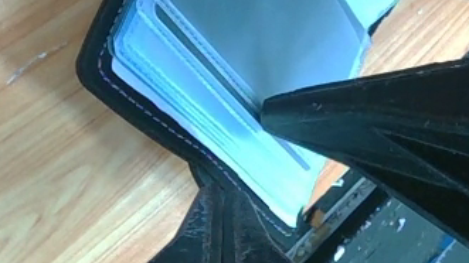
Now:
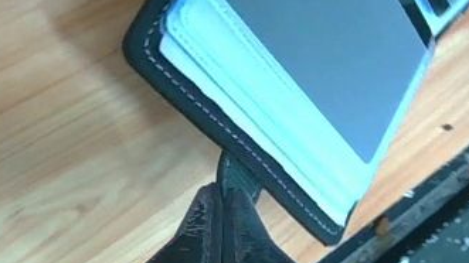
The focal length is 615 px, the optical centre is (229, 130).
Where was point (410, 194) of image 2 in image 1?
[340, 183]
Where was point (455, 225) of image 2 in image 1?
[387, 208]
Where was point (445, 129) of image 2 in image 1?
hidden
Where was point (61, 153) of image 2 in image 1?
out of view
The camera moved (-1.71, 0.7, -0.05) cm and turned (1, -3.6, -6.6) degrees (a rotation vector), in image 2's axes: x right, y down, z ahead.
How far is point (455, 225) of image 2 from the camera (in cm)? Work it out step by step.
Same point in image 1: (387, 208)
Lens distortion: small
Without the rotation = (387, 208) rotated by (-1, 3.6, 6.6) degrees = (418, 241)
Parallax in x = 418 - 455 = -37 px
Pixels from centre = 418 - 229 = 189 px
Depth = (focal length × move right - pixels from centre × move ahead) / parallax = (615 × (-1.71) - 189 × (-0.05)) / (-37) = (-1051.65 - (-9.45)) / (-37) = -1042.2 / (-37) = 28.2 cm
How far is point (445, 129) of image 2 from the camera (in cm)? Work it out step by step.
Same point in image 1: hidden, so can't triangulate
Depth ≈ 25.0 cm
